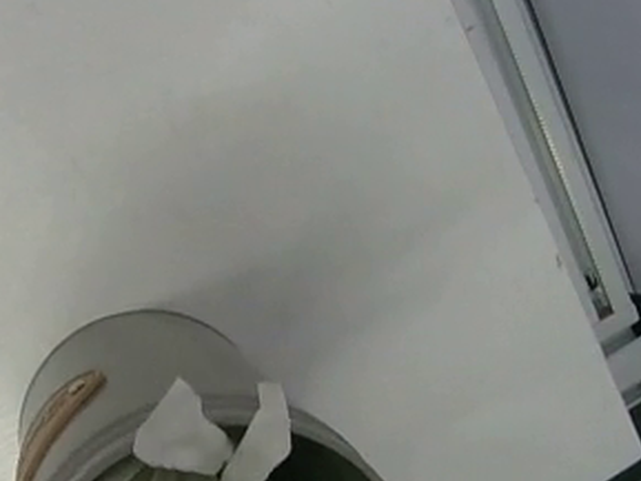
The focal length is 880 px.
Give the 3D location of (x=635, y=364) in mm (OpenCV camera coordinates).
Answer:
(155, 63, 455)

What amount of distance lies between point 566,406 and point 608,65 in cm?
15.8

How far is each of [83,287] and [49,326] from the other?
2.1 cm

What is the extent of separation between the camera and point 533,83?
1.388ft

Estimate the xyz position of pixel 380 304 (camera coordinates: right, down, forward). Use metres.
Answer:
(0.025, 0.029, 0.392)

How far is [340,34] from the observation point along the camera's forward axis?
375 mm

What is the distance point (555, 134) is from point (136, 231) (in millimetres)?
201

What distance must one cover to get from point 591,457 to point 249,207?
0.698ft

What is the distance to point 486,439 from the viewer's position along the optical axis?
41.7 cm

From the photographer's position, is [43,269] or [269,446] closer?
[269,446]

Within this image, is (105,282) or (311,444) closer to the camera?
(311,444)

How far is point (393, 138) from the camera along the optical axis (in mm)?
387

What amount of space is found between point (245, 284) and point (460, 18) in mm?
145

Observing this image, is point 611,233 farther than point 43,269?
Yes

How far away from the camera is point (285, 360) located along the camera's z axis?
37.9cm

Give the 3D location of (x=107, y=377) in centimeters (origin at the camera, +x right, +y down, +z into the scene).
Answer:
(-6.7, 4.3, 26.7)

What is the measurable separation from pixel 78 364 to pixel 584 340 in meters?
0.244

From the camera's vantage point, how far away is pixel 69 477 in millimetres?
206

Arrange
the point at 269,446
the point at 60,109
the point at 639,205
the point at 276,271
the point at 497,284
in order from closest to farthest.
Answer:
the point at 269,446
the point at 60,109
the point at 276,271
the point at 497,284
the point at 639,205

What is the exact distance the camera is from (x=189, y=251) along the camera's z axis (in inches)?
14.20

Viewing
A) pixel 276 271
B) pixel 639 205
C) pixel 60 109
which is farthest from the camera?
pixel 639 205

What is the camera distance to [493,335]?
412 millimetres

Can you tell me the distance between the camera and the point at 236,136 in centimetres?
36.4
